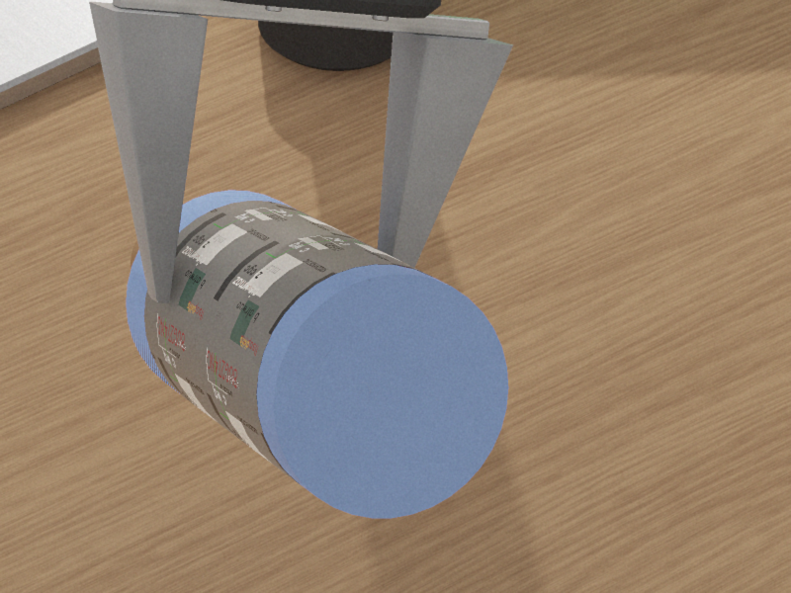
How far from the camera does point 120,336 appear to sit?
1.15m

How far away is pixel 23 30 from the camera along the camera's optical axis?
1.27 m

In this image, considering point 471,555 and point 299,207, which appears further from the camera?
point 299,207

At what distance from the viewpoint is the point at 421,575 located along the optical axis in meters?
1.05

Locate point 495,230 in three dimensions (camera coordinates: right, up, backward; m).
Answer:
(0.039, 0.026, -1.195)

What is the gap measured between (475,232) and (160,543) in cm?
20.6

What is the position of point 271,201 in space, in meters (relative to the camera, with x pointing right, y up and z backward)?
(-0.039, 0.030, -0.968)

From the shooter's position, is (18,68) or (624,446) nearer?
(624,446)

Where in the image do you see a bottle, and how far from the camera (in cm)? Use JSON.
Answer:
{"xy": [324, 355], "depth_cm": 84.0}

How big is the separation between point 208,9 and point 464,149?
0.304ft

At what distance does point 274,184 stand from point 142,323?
0.26m

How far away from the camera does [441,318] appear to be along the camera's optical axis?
85.0cm

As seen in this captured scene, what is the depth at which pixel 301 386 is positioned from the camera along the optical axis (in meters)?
0.84

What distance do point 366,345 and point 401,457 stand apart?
3.4 cm

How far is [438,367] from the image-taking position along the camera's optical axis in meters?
0.85

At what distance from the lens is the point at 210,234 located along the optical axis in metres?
0.94

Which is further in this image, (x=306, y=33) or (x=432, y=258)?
(x=306, y=33)

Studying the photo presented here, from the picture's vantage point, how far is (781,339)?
1.15 m
